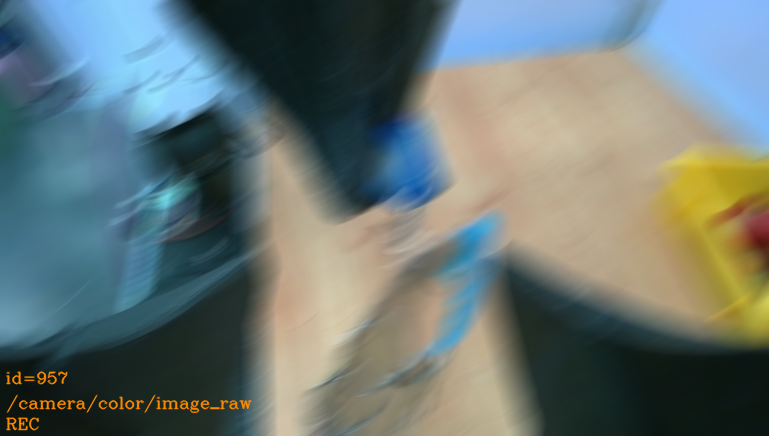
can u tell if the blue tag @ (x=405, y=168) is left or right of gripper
right

